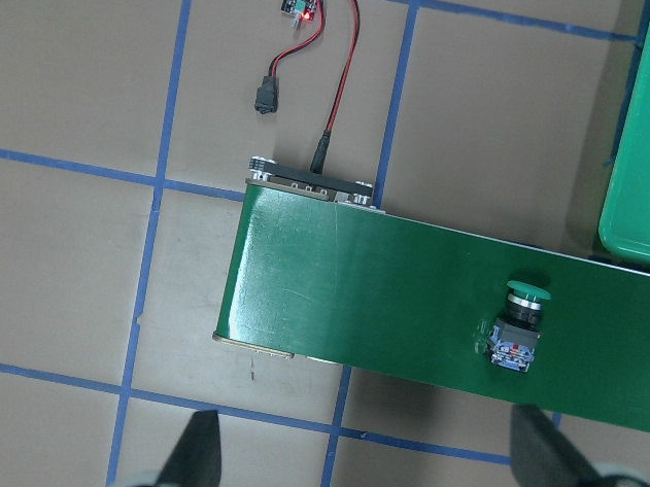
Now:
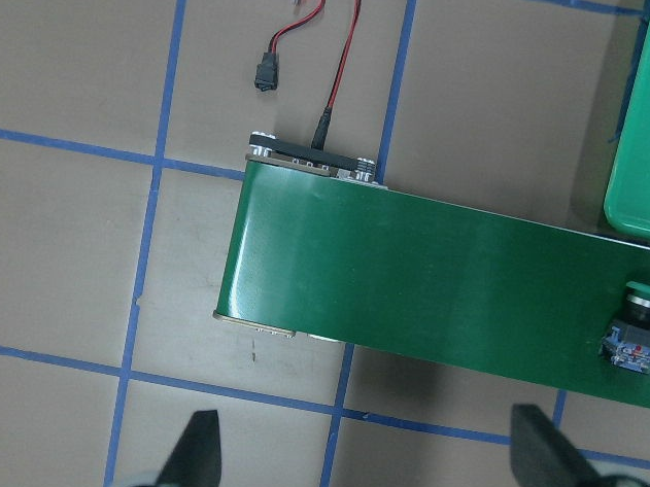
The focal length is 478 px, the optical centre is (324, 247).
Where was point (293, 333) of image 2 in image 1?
[291, 355]
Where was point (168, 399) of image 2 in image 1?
[167, 418]
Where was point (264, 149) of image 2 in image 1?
[263, 174]
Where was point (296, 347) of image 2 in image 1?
[294, 367]
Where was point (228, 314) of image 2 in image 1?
[227, 336]
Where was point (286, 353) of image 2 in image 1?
[285, 372]
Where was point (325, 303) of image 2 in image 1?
[322, 325]
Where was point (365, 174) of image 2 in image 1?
[363, 197]
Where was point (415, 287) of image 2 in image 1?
[412, 310]
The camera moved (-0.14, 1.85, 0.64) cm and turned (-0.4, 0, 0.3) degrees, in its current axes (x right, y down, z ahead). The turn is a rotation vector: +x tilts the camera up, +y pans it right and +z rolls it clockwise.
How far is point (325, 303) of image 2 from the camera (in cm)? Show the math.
In image 1: (322, 325)
Lens distortion: small
Without the rotation = (322, 325) rotated by (0.4, 0, -0.3) degrees = (322, 322)
Disparity in y = 322 − 303 = 19 px
Pixels from centre = 322 − 247 = 75 px
Depth = (focal length × move down − pixels from centre × move ahead) / disparity = (478 × 1.85 − 75 × 0.64) / 19 = (884.3 − 48) / 19 = 836.3 / 19 = 44.0 cm
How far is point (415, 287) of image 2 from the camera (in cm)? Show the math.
In image 1: (412, 310)
Lens distortion: small
Without the rotation = (412, 310) rotated by (0.4, 0, -0.3) degrees = (412, 306)
Disparity in y = 306 − 287 = 19 px
Pixels from centre = 306 − 247 = 59 px
Depth = (focal length × move down − pixels from centre × move ahead) / disparity = (478 × 1.85 − 59 × 0.64) / 19 = (884.3 − 37.76) / 19 = 846.54 / 19 = 44.6 cm
